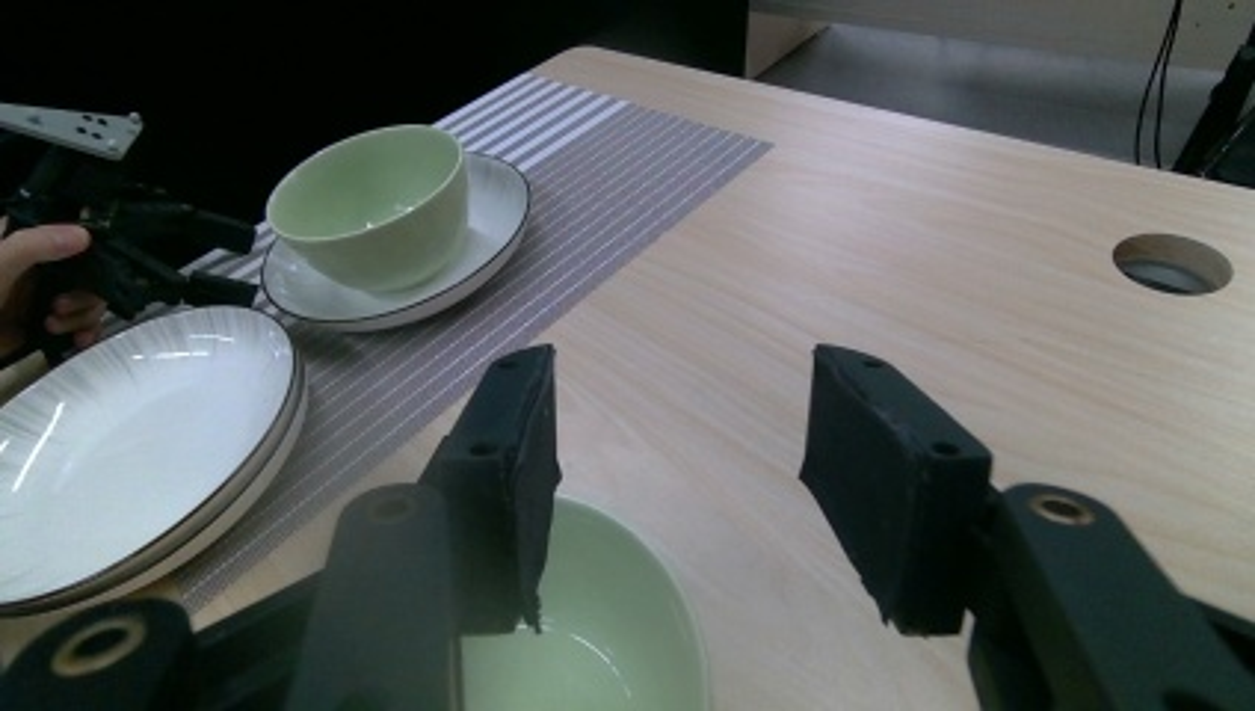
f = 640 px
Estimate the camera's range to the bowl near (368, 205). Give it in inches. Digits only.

17.5

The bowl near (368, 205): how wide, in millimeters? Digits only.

119

